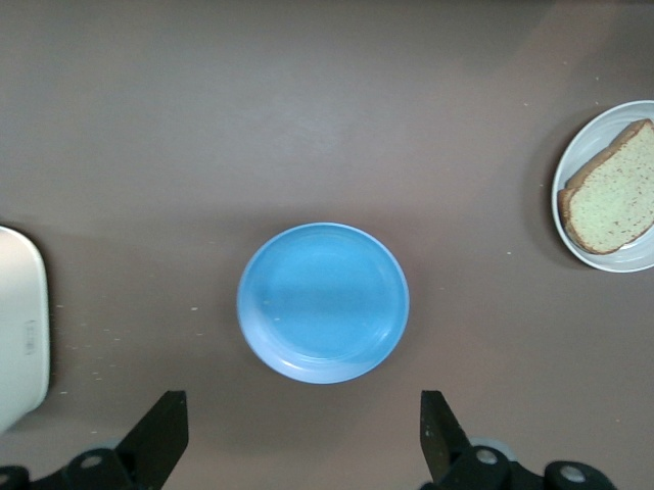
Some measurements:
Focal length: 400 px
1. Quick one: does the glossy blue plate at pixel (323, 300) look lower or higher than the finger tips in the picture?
Higher.
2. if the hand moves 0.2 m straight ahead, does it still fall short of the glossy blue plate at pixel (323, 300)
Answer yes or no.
Yes.
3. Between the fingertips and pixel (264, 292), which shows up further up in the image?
Pixel (264, 292).
